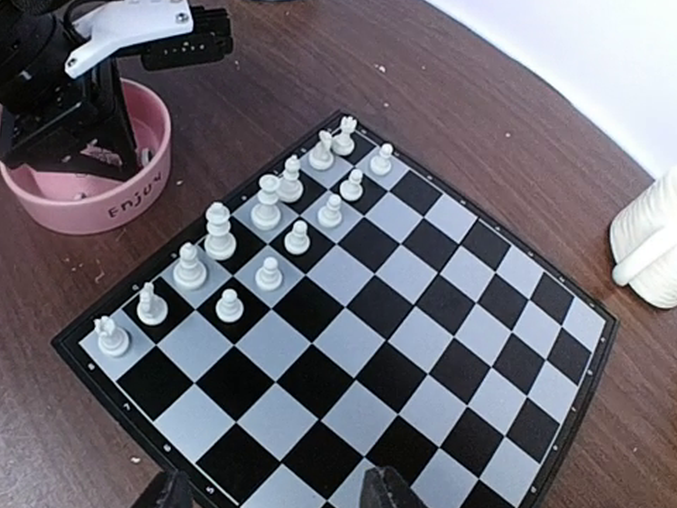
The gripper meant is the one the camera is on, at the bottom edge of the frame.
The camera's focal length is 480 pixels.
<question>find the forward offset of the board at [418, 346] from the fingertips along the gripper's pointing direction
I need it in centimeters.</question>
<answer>16.2cm</answer>
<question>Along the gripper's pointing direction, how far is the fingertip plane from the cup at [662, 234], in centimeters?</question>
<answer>18.7cm</answer>
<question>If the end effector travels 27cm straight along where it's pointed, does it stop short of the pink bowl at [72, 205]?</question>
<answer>no</answer>
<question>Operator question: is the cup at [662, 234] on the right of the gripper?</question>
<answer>yes</answer>
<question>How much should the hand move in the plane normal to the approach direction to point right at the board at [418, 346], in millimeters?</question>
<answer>right: 87mm, down: 83mm</answer>
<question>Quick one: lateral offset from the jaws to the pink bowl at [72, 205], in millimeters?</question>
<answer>left: 126mm</answer>
